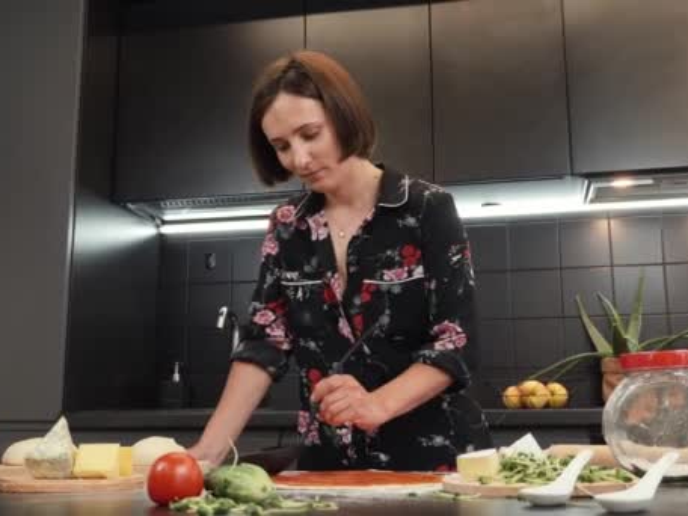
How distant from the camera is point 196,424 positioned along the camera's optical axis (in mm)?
2291

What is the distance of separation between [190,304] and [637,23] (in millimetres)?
1696

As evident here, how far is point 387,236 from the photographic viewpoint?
156 centimetres

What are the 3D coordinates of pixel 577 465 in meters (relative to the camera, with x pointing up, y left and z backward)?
(-0.20, -0.22, -0.81)

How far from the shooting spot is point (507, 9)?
2636 mm

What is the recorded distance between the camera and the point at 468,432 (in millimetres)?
1500

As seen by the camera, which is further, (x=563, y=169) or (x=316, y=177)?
(x=563, y=169)

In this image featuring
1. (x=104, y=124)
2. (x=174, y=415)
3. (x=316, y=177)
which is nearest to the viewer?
(x=316, y=177)

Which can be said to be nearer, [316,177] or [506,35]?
[316,177]

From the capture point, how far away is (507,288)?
9.05 ft

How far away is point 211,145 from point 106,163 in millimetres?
344

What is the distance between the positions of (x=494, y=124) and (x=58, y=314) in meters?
1.39

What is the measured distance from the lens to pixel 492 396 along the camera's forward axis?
2.65 m

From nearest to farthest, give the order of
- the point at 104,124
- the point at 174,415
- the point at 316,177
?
the point at 316,177, the point at 174,415, the point at 104,124

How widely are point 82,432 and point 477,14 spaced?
1.71 metres

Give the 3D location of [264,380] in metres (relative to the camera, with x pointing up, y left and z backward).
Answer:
(-0.22, 0.14, -1.54)

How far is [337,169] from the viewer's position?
153 cm

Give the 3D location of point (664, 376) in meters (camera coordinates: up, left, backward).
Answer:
(-0.13, -0.34, -0.90)

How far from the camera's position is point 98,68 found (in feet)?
8.97

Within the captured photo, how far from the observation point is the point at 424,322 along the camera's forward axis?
1545 mm

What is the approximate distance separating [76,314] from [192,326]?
1.73ft

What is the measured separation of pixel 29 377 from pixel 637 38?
2.03 meters

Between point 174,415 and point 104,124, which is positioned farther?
point 104,124
